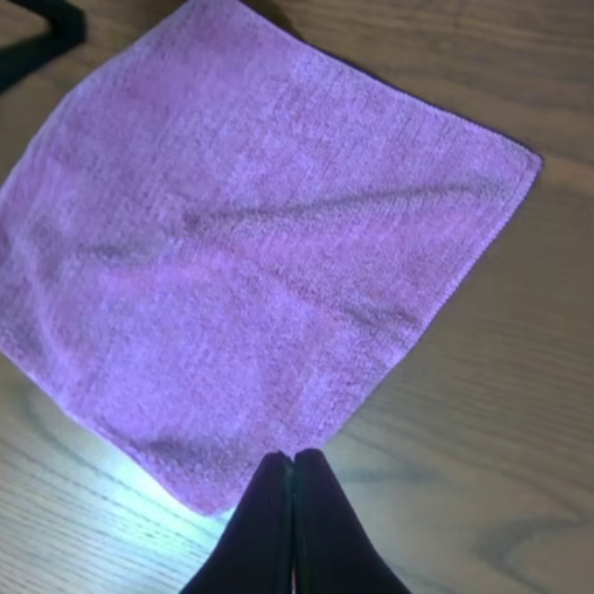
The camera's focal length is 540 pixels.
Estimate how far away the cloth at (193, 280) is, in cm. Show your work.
Physical span ≈ 29.5 cm
Edges: (85, 424), (353, 70)
Span in pixels = √((353 − 85)² + (424 − 70)²) = 444 px
Distance from the camera = focal length × physical span ÷ span in pixels = 540 × 29.5 ÷ 444 = 35.9 cm
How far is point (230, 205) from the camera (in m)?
0.346
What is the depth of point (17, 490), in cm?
38.8
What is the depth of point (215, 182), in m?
0.349
